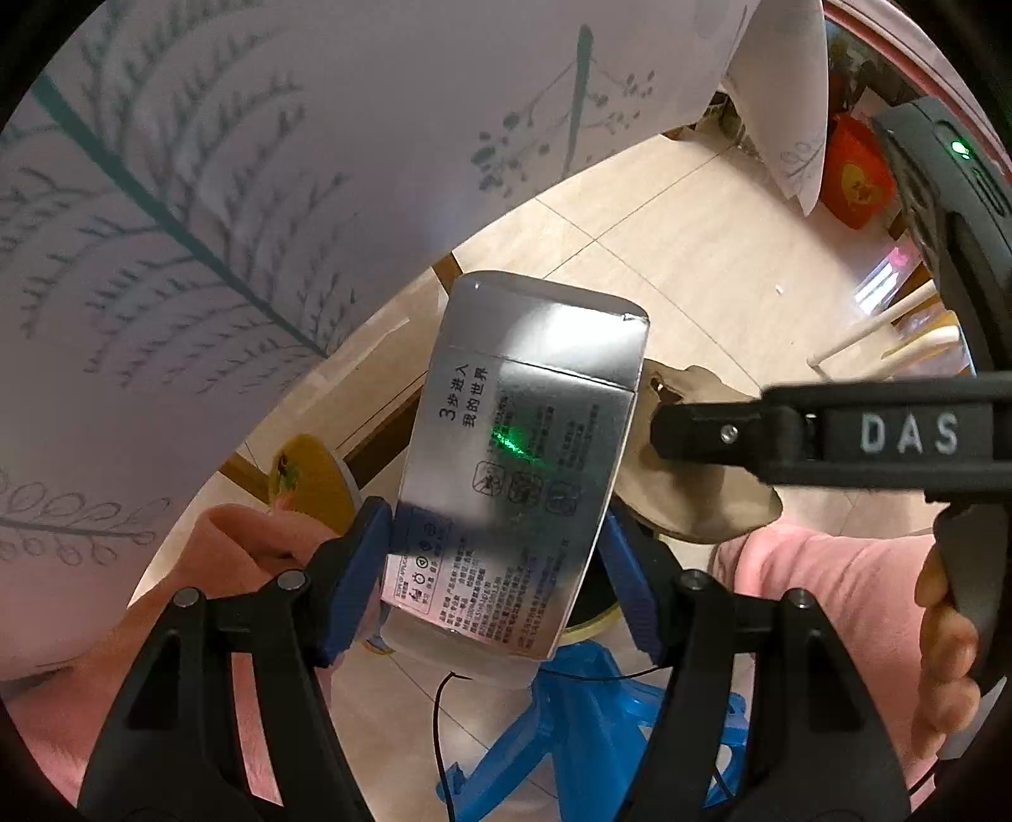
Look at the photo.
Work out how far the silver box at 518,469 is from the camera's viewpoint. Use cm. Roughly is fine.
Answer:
Looks like 10 cm.
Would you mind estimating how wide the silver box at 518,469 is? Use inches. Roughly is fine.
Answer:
2 in wide.
